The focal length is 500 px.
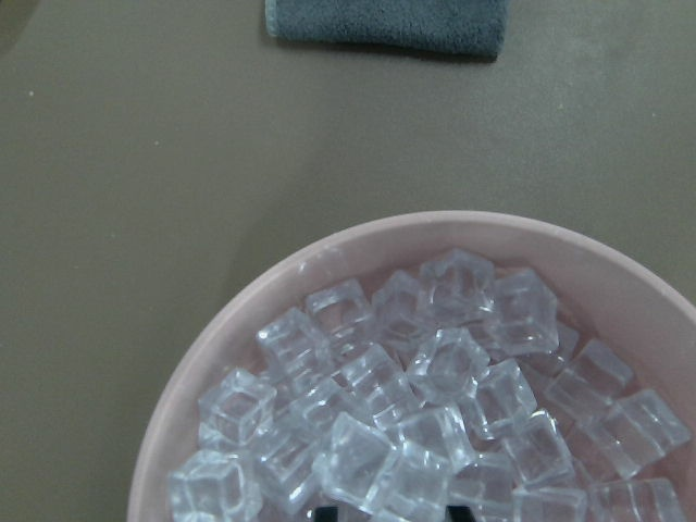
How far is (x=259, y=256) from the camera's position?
258 millimetres

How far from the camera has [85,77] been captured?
271 millimetres

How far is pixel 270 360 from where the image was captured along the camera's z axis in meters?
0.192

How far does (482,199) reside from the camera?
0.255m

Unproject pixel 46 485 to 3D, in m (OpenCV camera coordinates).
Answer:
(-0.153, 0.114, 0.252)

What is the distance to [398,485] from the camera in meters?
0.184

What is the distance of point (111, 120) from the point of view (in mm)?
268

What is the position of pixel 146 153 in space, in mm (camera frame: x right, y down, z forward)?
(-107, -56, 266)

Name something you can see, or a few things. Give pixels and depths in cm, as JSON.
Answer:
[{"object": "ice", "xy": [434, 371], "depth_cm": 19.6}]

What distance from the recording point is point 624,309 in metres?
0.168

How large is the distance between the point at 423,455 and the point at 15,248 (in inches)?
9.10

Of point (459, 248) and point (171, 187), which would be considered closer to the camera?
point (459, 248)

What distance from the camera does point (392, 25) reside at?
0.828 feet

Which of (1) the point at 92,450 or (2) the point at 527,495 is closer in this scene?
(2) the point at 527,495

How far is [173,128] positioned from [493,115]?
0.167 meters

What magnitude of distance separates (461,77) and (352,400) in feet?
0.568

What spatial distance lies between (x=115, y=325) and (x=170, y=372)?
3.7 centimetres

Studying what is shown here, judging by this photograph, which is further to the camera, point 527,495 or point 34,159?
point 34,159
